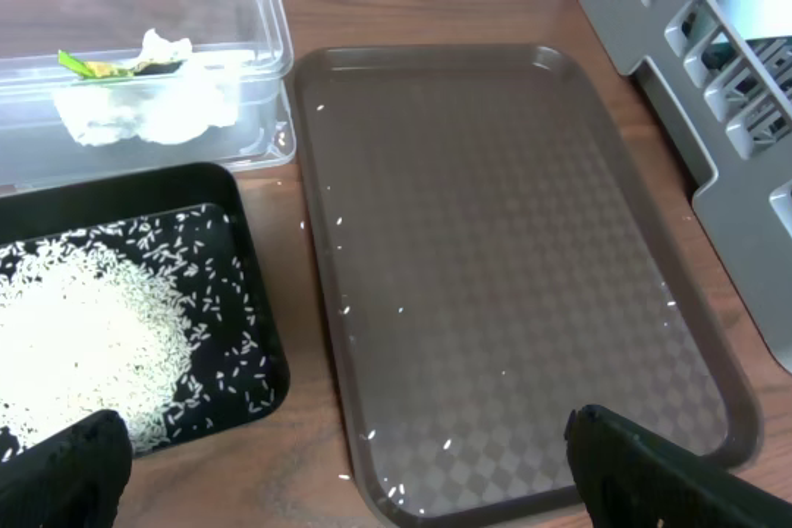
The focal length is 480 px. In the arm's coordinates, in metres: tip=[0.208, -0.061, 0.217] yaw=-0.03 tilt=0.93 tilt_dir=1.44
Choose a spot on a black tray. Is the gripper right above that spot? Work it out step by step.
Black tray: pixel (192, 189)
Going straight down, the gripper lands at: (292, 483)
Gap right in the picture ≈ -0.087 m
Gap up in the picture ≈ 0.200 m
Picture right, in the arm's axes = (cos(yaw), sin(yaw)) = (cos(-0.03), sin(-0.03)) = (1.000, -0.030)
Picture up, in the arm's axes = (-sin(yaw), cos(yaw)) = (0.030, 1.000)
Move = gap right × picture right + gap up × picture up = -0.087 × (1.000, -0.030) + 0.200 × (0.030, 1.000) = (-0.081, 0.203) m
Target = tip + move = (0.208, -0.061) + (-0.081, 0.203) = (0.127, 0.142) m
Length of the move = √((-0.081)² + 0.203²) = 0.219 m
Lined up (within 0.02 m)? 0.219 ≥ 0.02, so no
